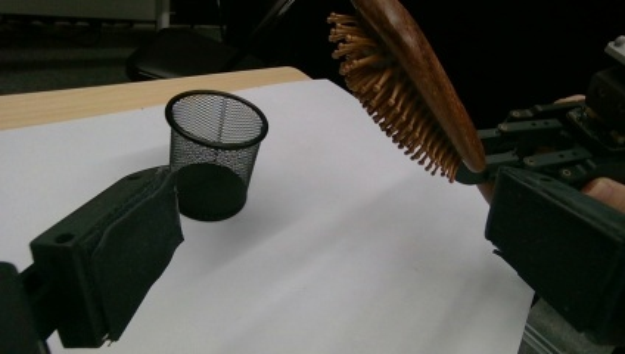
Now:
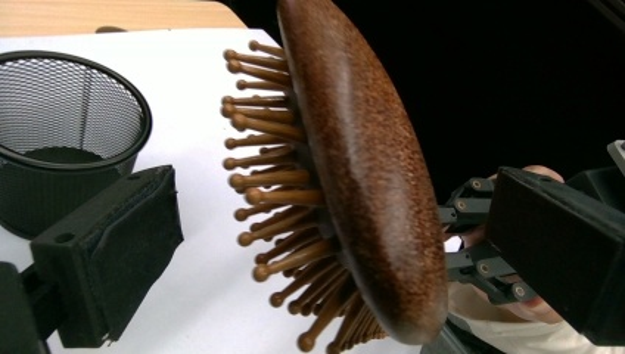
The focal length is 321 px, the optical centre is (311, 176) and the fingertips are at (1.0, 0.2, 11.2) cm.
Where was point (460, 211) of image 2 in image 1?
[503, 131]
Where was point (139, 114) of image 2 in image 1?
[257, 122]
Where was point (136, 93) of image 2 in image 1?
[256, 109]
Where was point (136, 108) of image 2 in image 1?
[255, 118]
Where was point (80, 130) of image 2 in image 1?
[218, 135]
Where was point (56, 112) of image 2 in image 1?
[205, 127]
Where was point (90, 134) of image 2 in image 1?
[224, 136]
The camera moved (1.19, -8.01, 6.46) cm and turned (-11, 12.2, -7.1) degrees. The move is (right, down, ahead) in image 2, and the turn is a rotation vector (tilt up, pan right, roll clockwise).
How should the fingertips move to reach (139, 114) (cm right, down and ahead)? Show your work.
In image 1: (257, 122)
Lens distortion: small
Corrected for the turn = (257, 122) rotated by (11, -12.2, 7.1) degrees = (190, 38)
Parallax in y = 38 - 114 = -76 px
Pixels from centre = 38 - 176 = -138 px
Depth = (focal length × move down - pixels from centre × move ahead) / parallax = (321 × (-8.01) - (-138) × 6.46) / (-76) = (-2571.21 - (-891.48)) / (-76) = -1679.73 / (-76) = 22.1 cm
Right of the camera ≈ -12.0 cm
Down from the camera ≈ -4.3 cm
Offset = (right, down, depth) - fingertips = (-12.0, -4.3, 22.1) - (1.0, 0.2, 11.2) = (-13.0, -4.5, 10.9) cm
Would the fingertips close on that exact spot? no
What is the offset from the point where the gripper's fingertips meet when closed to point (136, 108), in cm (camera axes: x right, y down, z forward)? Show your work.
In image 1: (255, 118)
Lens distortion: small
Corrected for the turn = (255, 118) rotated by (11, -12.2, 7.1) degrees = (188, 33)
Parallax in y = 33 - 108 = -75 px
Pixels from centre = 33 - 176 = -143 px
Depth = (focal length × move down - pixels from centre × move ahead) / parallax = (321 × (-8.01) - (-143) × 6.46) / (-75) = (-2571.21 - (-923.78)) / (-75) = -1647.43 / (-75) = 22.0 cm
Right of the camera = (x - centre x) × depth / focal length = (136 - 311) × 22.0 / 321 = -12.0 cm
Down from the camera = (y - centre y) × depth / focal length = (108 - 176) × 22.0 / 321 = -4.7 cm
Offset = (right, down, depth) - fingertips = (-12.0, -4.7, 22.0) - (1.0, 0.2, 11.2) = (-13.0, -4.9, 10.8) cm
Would the fingertips close on that exact spot? no
